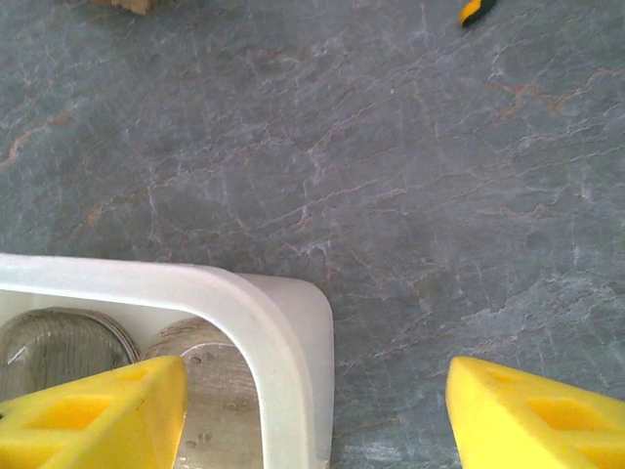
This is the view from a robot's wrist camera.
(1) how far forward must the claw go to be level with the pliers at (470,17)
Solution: Around 232 millimetres
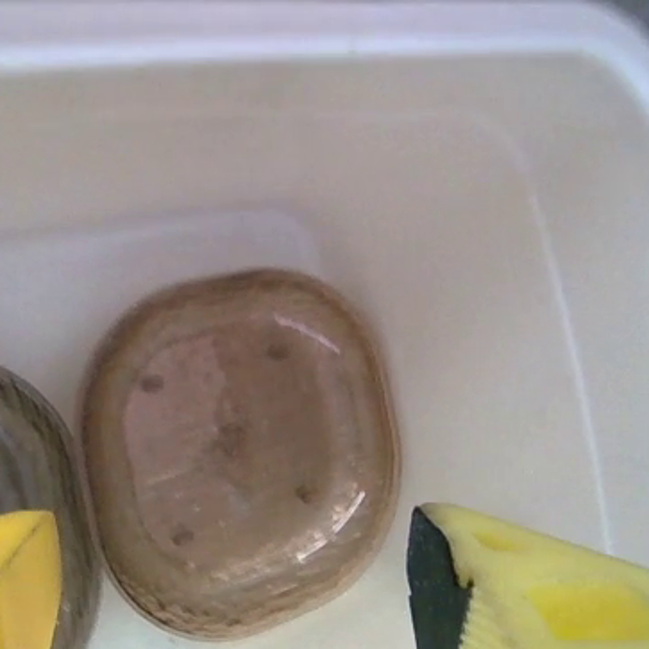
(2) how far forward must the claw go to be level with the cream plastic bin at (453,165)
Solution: Around 167 millimetres
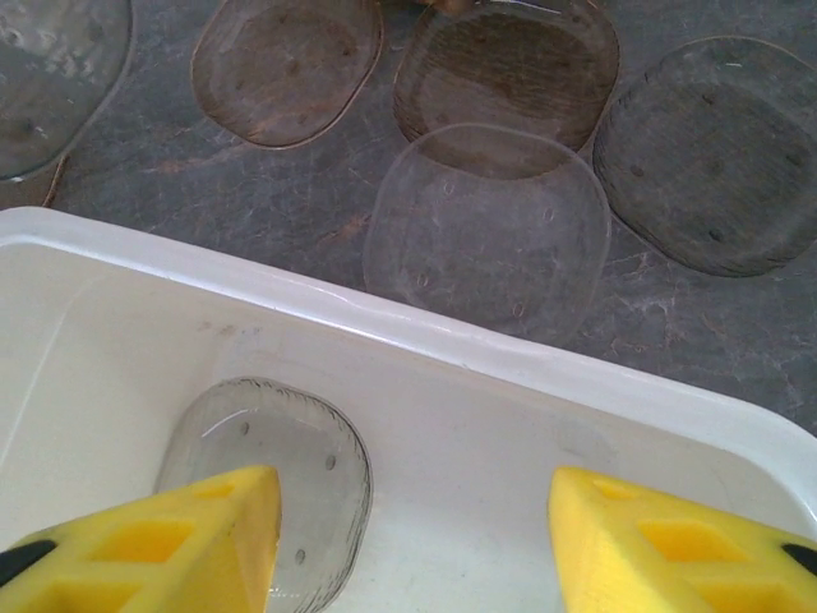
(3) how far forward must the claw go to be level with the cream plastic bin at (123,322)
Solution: Around 167 millimetres
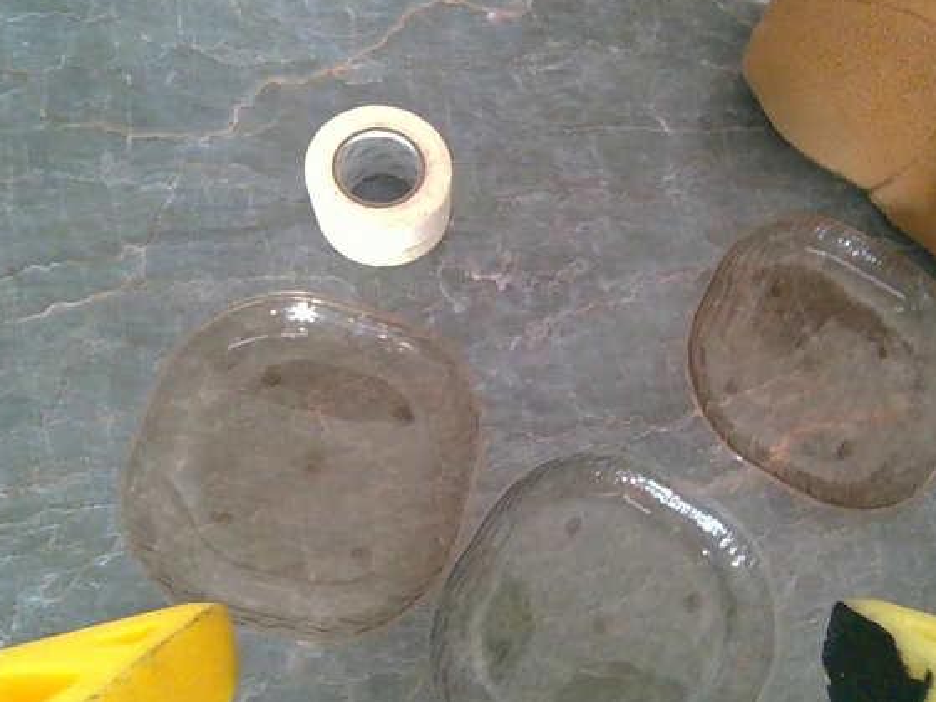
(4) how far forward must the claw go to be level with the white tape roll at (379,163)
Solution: Around 269 millimetres
